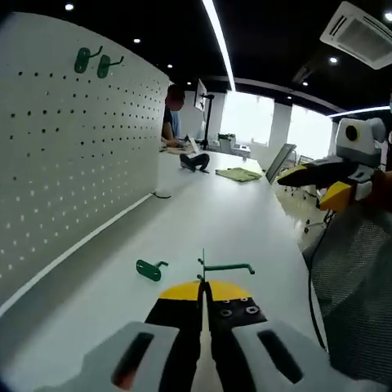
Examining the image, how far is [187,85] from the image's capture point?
5.03m

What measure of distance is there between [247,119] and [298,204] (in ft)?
11.30

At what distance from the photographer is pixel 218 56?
312.0cm

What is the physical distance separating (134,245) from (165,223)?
10.5 cm

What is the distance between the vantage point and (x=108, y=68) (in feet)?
0.70

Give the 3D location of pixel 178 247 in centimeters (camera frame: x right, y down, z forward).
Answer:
(-3.3, 9.5, 31.0)

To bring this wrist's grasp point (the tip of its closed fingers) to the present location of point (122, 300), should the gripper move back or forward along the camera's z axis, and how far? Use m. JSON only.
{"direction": "forward", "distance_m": 0.057}

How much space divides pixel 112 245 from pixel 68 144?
0.623 feet

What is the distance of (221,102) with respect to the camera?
203.50 inches

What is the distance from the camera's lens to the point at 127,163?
369mm

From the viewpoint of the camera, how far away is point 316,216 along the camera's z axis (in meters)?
2.59

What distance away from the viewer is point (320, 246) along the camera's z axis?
0.937 feet

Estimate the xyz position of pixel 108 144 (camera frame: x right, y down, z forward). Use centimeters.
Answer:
(-16.8, -9.9, 29.2)

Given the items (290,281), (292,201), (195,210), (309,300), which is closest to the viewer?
(309,300)

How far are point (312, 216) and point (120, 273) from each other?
10.527 feet

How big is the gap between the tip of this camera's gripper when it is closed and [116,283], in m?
0.16

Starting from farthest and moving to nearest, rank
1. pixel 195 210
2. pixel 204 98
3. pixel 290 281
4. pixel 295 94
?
pixel 295 94, pixel 204 98, pixel 195 210, pixel 290 281

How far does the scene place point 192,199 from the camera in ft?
1.75

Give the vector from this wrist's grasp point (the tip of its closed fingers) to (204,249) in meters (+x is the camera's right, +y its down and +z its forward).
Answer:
(0.014, 0.047, 0.190)

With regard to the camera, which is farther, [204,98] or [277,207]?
[204,98]

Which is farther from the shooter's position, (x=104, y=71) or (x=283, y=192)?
(x=283, y=192)

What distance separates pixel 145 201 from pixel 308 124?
6.31 metres

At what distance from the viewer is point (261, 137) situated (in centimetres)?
522.0

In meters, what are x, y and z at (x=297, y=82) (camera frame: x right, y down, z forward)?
(2.646, -3.026, 3.236)

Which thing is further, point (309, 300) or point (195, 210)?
point (195, 210)

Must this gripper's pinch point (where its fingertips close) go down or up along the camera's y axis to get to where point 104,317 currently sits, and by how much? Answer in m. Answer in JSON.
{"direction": "down", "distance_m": 0.093}

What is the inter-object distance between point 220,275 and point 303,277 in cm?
16.2
